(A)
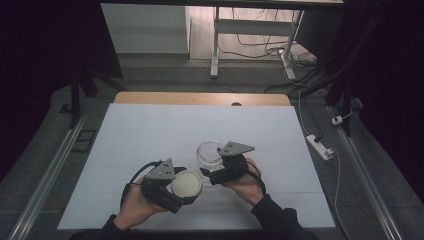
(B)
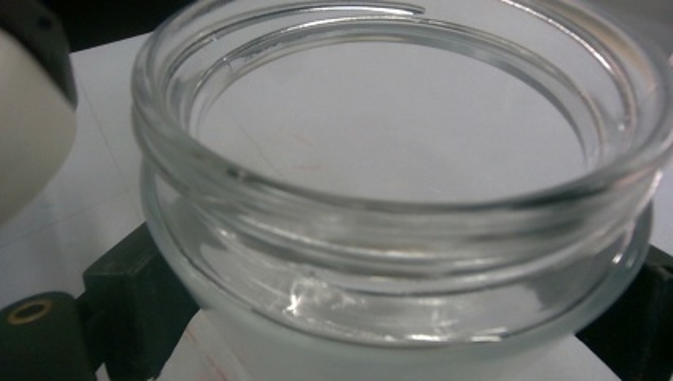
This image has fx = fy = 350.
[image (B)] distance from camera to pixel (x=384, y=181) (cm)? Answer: 23.0 cm
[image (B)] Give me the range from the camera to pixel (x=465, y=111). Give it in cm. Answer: 25.8 cm
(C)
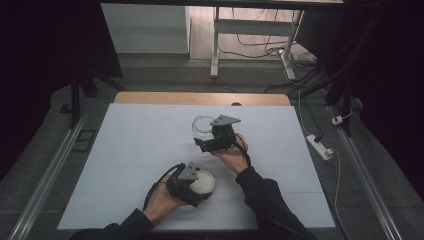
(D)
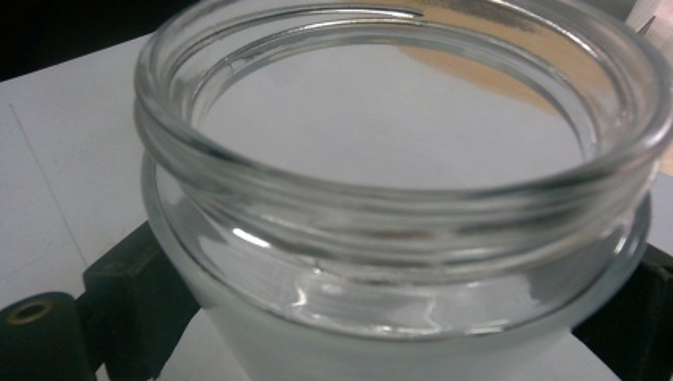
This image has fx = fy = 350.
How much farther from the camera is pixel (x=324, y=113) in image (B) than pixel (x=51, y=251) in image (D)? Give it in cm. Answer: 6.0 cm
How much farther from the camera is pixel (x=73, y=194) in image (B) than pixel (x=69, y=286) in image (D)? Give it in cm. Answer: 5.7 cm
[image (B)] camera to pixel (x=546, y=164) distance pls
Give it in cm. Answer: 24.0 cm
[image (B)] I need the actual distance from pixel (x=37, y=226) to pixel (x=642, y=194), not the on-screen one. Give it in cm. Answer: 39.7 cm
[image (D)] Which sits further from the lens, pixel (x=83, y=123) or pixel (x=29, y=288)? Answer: pixel (x=83, y=123)
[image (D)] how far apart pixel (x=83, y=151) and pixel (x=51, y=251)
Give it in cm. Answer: 9.1 cm
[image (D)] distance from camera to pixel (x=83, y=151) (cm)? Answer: 25.4 cm
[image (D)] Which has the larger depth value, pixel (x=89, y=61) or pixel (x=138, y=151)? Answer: pixel (x=89, y=61)
